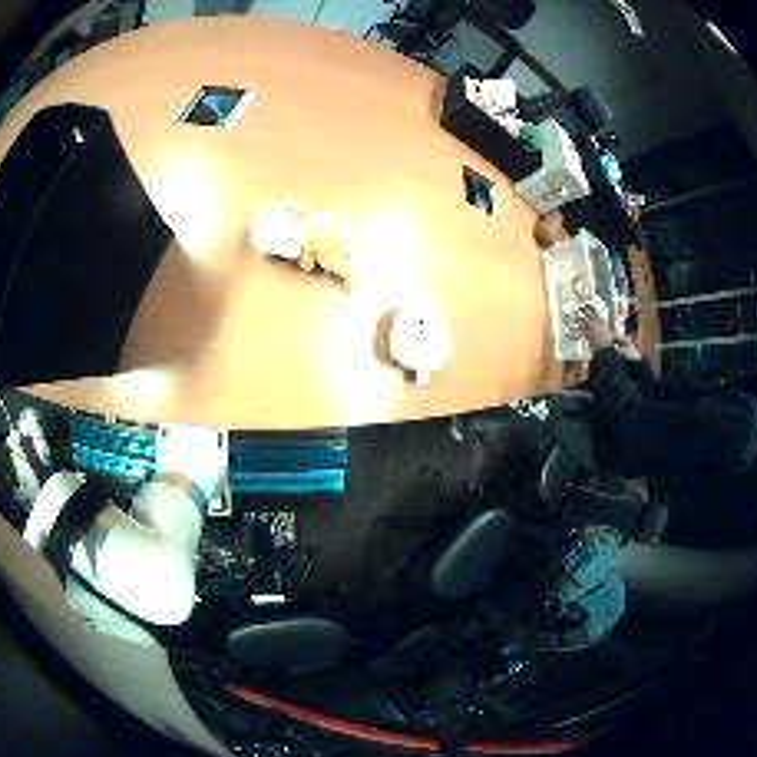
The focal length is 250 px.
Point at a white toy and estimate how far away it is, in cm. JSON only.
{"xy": [421, 342], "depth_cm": 42.4}
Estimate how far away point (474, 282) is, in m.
0.625
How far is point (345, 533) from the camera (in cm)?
114.2
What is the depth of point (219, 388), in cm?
36.5
